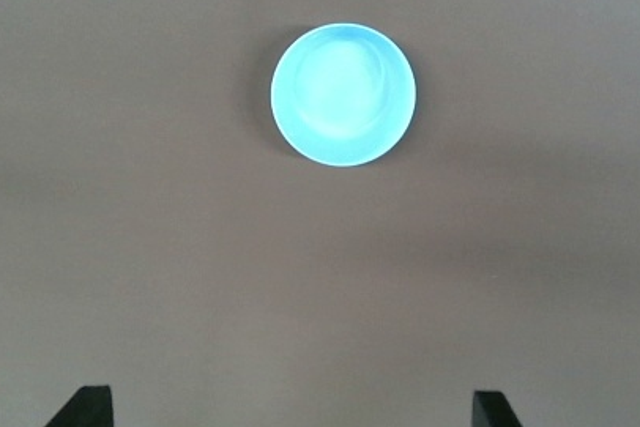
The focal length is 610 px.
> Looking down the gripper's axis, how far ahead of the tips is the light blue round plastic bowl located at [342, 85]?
0.39 meters.
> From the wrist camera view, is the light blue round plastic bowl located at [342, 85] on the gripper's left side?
No.
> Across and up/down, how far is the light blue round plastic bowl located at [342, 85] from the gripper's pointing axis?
0.02 meters to the right and 0.10 meters up.
